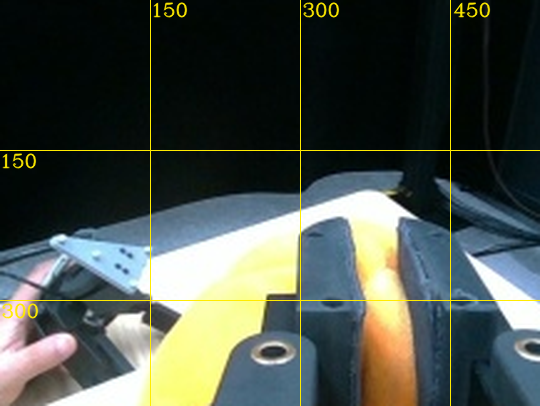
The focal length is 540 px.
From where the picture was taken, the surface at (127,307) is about 47 cm away.
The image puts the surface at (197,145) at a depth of 156 cm.
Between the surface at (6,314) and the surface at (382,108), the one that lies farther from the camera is the surface at (382,108).
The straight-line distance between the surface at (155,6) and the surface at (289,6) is 35 cm.
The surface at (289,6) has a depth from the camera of 146 cm.
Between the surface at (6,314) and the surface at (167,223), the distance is 127 cm.
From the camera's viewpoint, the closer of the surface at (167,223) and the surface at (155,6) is the surface at (155,6).
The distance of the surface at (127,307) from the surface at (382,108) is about 139 cm.
